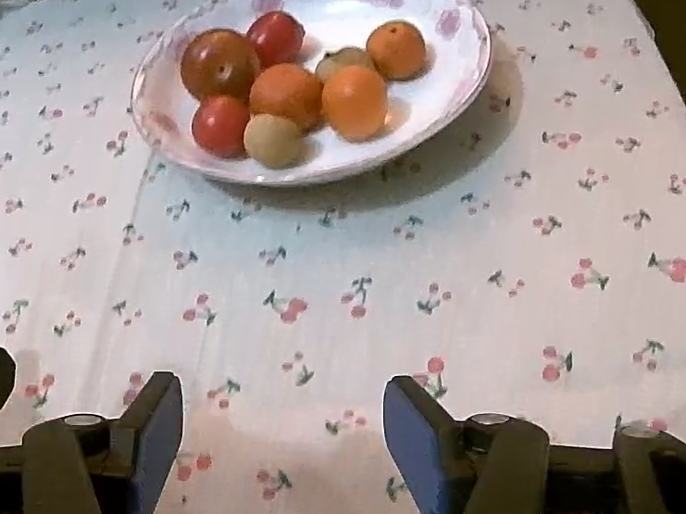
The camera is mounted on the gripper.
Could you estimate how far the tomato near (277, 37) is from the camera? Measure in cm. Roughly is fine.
about 36 centimeters
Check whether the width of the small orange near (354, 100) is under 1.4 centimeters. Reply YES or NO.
NO
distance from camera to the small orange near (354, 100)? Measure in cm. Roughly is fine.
about 30 centimeters
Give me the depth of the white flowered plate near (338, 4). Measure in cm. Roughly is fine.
about 39 centimeters
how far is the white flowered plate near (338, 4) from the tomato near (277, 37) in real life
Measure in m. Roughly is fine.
about 0.06 meters
